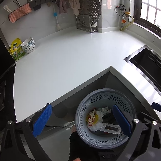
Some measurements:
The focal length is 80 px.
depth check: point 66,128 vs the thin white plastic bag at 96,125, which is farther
point 66,128

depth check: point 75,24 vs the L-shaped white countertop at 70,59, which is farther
point 75,24

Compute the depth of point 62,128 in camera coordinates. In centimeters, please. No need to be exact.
83cm

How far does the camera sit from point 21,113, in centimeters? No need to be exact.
22cm

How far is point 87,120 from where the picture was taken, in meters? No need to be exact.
0.43m

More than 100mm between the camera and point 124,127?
nope

